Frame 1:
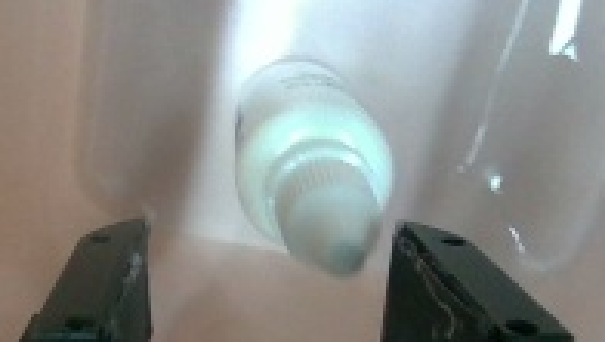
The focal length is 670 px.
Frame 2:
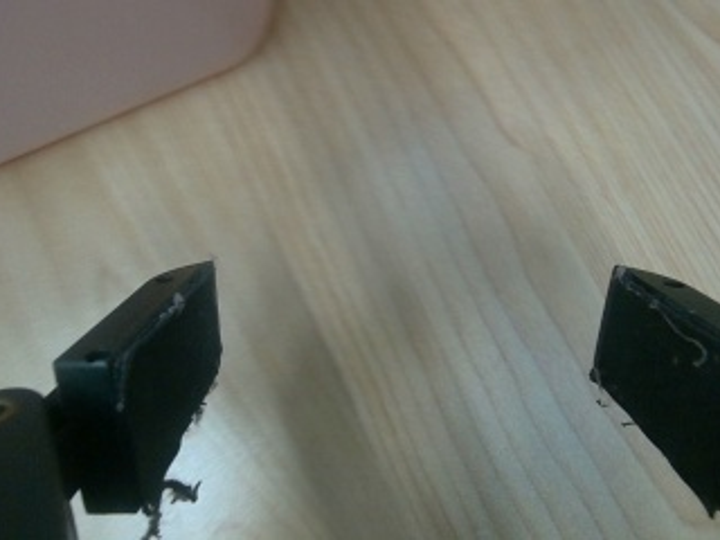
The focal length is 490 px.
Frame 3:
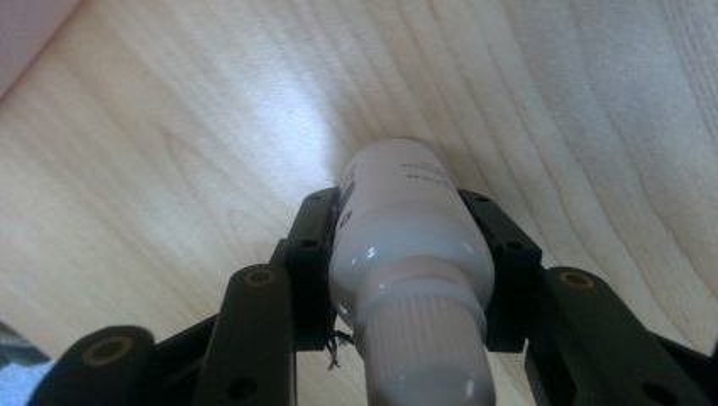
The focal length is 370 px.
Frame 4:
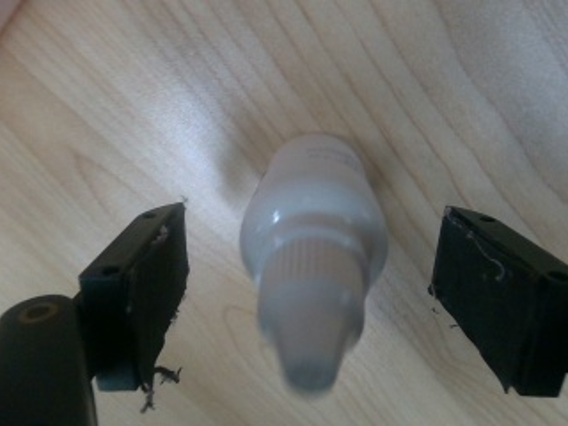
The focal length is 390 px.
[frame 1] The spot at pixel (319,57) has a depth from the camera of 171 mm.
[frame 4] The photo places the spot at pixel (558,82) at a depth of 110 mm.
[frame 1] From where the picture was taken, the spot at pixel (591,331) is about 194 mm away.
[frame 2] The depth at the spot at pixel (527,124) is 161 mm.
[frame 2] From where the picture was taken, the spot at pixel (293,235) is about 144 mm away.
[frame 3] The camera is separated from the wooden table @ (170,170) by 122 mm.
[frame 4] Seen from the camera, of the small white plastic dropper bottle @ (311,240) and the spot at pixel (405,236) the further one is the spot at pixel (405,236).
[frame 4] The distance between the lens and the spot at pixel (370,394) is 159 mm.
